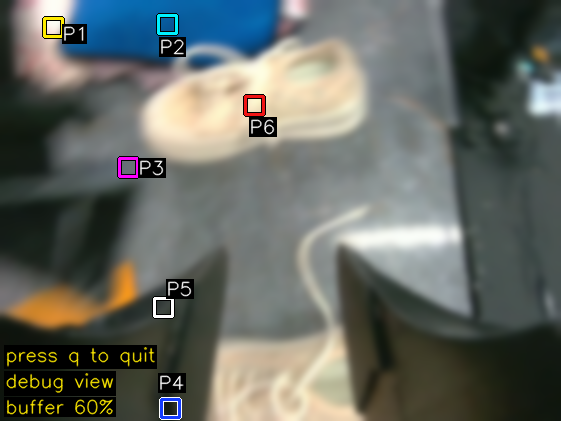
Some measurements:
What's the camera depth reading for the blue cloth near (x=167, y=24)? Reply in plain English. In this image, the depth of the blue cloth near (x=167, y=24) is roughly 39.5 centimeters.
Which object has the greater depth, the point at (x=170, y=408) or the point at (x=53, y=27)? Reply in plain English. Between the point at (x=170, y=408) and the point at (x=53, y=27), the greater distance from the camera belongs to the point at (x=53, y=27).
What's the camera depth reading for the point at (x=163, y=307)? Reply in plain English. The point at (x=163, y=307) lies at roughly 8.3 centimeters from the camera.
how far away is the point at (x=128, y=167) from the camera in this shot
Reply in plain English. From the viewpoint of this photo, the point at (x=128, y=167) is 41.5 centimeters away.
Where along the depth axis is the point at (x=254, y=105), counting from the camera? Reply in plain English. Judging by eye, the point at (x=254, y=105) is 33.8 centimeters from the camera.
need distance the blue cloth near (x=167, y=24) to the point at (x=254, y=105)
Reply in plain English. A string stretched from the blue cloth near (x=167, y=24) to the point at (x=254, y=105) would measure 16.4 centimeters.
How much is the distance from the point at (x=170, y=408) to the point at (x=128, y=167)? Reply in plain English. The point at (x=170, y=408) and the point at (x=128, y=167) sit about 38.8 centimeters from each other.
